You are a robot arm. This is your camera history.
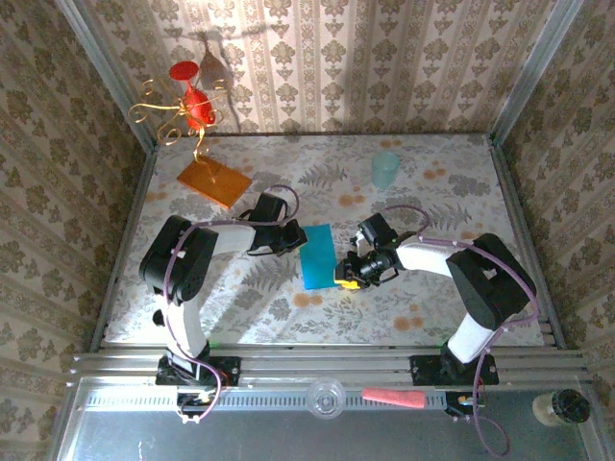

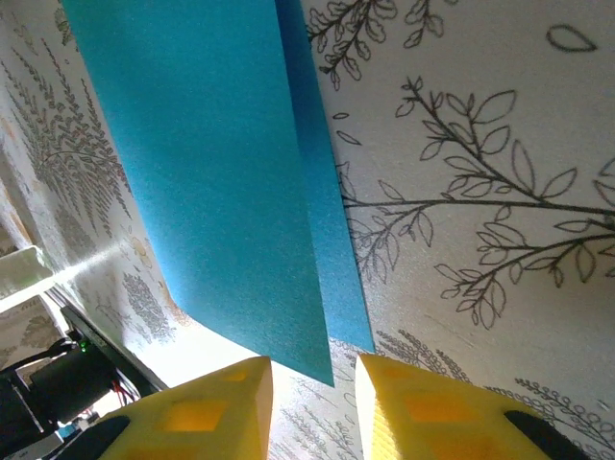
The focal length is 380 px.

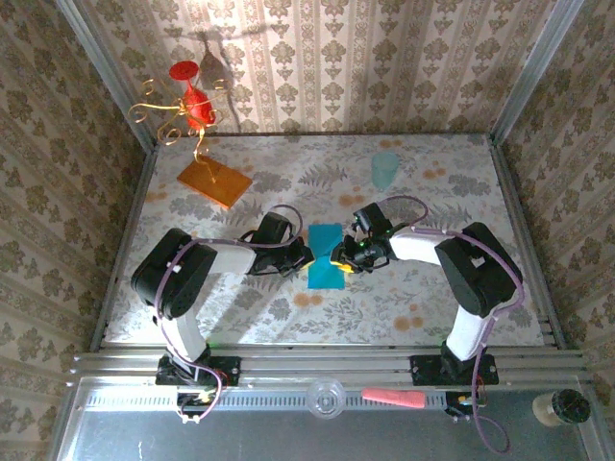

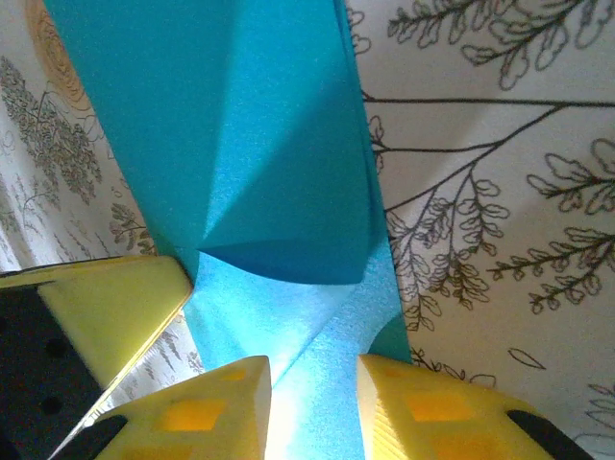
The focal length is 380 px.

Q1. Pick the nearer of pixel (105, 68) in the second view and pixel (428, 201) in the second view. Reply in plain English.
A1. The nearer one is pixel (428, 201) in the second view.

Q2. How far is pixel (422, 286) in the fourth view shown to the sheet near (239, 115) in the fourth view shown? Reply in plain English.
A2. Somewhere around 5.3cm.

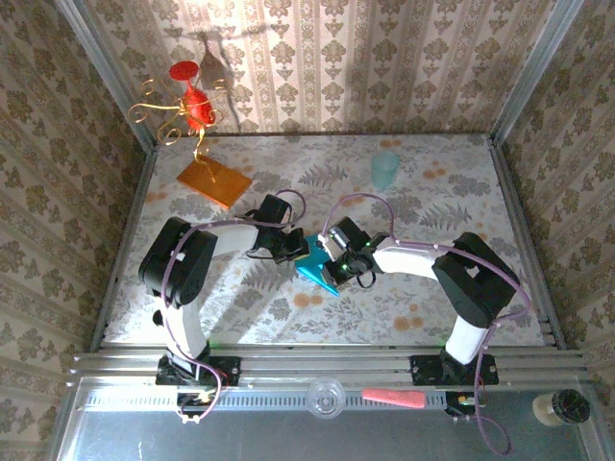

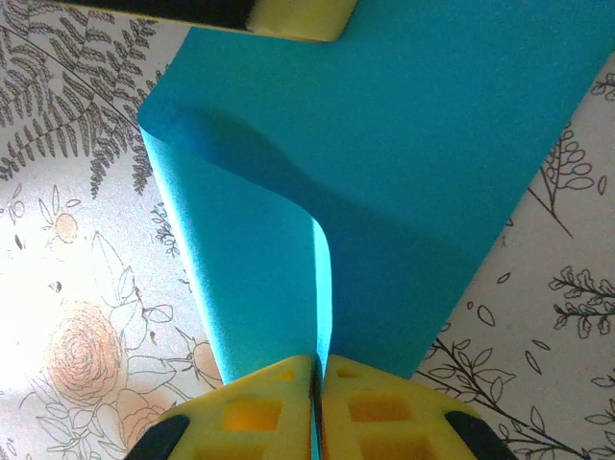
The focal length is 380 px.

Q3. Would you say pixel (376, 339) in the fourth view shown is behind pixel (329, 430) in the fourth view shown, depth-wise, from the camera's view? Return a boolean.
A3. False

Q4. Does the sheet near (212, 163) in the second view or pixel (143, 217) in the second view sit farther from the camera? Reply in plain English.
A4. Probably pixel (143, 217) in the second view.

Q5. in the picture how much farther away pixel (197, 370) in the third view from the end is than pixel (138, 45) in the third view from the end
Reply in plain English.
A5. Something like 7.6cm.

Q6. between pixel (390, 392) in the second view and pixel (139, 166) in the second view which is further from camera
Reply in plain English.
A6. Pixel (139, 166) in the second view is further away.

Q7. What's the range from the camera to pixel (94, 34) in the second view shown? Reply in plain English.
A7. Somewhere near 11.7cm.

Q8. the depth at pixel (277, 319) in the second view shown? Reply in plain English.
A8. Around 12.1cm.

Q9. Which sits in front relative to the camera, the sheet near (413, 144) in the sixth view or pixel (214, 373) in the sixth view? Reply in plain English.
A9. The sheet near (413, 144) in the sixth view, I think.

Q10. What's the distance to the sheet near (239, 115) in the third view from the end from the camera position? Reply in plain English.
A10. About 8.3cm from the camera.

